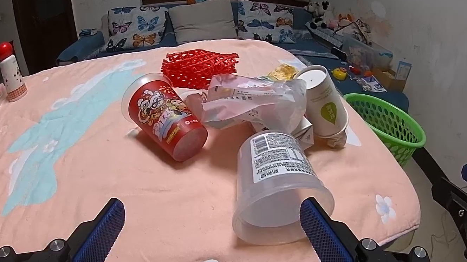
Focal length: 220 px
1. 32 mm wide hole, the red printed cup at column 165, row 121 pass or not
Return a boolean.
false
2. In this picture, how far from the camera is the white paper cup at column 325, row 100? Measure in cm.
24.4 cm
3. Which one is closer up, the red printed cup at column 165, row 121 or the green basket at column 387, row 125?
the red printed cup
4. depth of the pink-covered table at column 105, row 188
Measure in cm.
25.0 cm
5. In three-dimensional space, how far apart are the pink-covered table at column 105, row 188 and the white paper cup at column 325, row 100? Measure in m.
0.301 m
